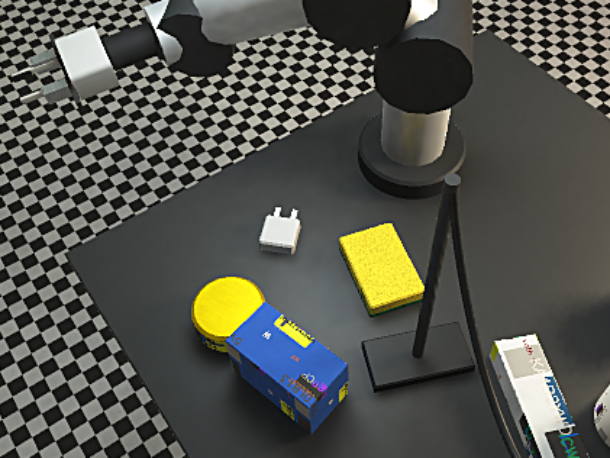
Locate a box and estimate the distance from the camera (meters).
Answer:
(548, 431), 0.701 meters

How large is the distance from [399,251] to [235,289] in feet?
0.66

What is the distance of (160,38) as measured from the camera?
952 mm

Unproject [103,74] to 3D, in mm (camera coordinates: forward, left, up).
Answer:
(951, 269, 206)

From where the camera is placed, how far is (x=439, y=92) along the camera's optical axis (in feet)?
2.57

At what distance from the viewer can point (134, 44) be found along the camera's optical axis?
962 millimetres

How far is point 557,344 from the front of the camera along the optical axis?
79.6 centimetres

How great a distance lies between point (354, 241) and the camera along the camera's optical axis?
0.86 meters

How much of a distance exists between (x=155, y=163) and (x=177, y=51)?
875mm

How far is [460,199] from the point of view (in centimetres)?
92.4

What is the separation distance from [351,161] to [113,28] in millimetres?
1433

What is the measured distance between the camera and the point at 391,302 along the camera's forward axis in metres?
0.81

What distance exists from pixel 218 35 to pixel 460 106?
0.36 metres

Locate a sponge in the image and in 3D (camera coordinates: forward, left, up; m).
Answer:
[381,270], at (0.835, -0.091, -0.049)

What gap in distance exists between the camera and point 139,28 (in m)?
0.97

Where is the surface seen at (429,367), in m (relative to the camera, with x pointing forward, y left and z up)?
(0.769, -0.136, -0.151)

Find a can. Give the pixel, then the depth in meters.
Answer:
(223, 309), 0.800 meters
